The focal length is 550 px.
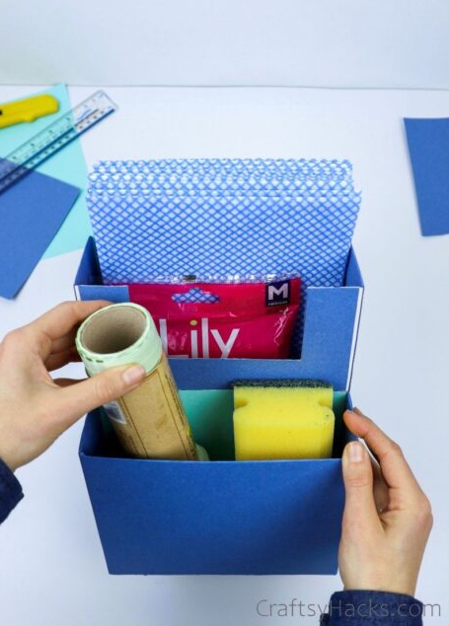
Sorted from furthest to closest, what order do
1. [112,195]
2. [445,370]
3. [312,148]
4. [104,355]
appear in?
[312,148] > [445,370] > [112,195] > [104,355]

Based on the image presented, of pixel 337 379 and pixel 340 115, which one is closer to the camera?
pixel 337 379

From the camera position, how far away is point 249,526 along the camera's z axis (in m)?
0.53

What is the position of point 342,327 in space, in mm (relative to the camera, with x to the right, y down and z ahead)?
(105, 13, 493)

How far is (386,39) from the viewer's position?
0.94m

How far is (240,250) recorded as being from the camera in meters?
0.52

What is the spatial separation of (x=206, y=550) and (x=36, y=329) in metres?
0.27

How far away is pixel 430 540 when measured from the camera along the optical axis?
0.59 metres

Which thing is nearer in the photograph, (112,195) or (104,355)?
(104,355)

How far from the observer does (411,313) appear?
0.76 metres

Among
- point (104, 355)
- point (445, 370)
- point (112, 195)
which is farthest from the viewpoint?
point (445, 370)

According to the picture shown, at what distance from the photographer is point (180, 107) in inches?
39.6

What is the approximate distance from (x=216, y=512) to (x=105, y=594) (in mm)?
167

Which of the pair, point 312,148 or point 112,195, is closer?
point 112,195

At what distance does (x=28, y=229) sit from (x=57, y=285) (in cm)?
13

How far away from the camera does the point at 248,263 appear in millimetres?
531

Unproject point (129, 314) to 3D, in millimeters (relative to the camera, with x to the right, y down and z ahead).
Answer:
(-74, 2, 432)

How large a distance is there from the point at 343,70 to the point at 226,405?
72 cm

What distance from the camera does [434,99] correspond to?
3.34 ft

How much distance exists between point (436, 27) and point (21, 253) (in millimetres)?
772

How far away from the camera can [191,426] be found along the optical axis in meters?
0.59

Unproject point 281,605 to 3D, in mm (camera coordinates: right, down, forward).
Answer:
(58, 295, 557)

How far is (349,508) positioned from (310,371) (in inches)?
5.0
